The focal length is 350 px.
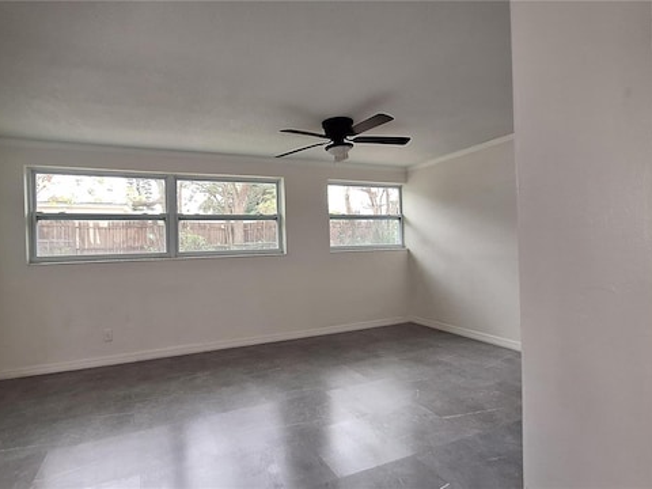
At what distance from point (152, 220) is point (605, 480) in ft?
13.1

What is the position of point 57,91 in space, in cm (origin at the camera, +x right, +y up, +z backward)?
(-185, 105, -222)

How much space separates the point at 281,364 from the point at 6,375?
8.60 feet

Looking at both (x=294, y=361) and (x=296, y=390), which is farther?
(x=294, y=361)

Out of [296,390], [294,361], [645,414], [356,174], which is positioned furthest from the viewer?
[356,174]

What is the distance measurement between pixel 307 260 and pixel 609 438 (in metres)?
4.08

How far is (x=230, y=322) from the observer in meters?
4.07

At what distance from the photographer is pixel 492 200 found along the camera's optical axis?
428cm

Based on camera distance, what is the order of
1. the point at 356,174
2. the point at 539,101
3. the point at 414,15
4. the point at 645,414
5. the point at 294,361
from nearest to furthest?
1. the point at 645,414
2. the point at 539,101
3. the point at 414,15
4. the point at 294,361
5. the point at 356,174

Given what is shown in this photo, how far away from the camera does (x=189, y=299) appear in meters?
3.85

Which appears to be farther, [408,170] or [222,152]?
[408,170]

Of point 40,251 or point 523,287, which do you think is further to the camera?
point 40,251

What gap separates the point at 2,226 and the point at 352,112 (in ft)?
11.2

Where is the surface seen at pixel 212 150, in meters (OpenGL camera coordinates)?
(-1.29, 1.06, -3.83)

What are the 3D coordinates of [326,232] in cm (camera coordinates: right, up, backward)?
(-2, 16, -476)

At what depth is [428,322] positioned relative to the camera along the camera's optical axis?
5.15 m

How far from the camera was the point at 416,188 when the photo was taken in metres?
5.28

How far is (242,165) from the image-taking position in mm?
4162

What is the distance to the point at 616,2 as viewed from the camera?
584 mm

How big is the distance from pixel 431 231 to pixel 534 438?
4.52 m

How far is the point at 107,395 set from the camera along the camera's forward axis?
8.89ft

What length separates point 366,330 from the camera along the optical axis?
4.90 metres

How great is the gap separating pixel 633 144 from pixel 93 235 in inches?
162
